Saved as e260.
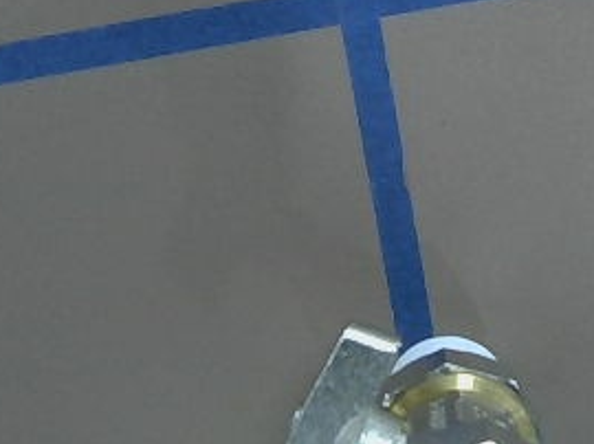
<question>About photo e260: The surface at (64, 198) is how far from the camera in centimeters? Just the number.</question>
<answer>27.0</answer>
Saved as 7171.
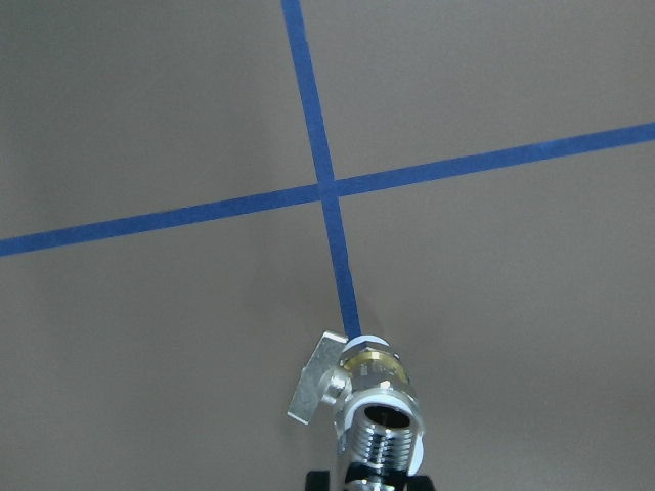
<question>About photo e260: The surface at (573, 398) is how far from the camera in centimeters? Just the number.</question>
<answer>27.0</answer>
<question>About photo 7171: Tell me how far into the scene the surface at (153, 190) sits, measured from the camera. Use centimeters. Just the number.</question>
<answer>27.6</answer>
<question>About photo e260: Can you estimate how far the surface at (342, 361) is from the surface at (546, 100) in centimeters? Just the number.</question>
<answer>8.7</answer>
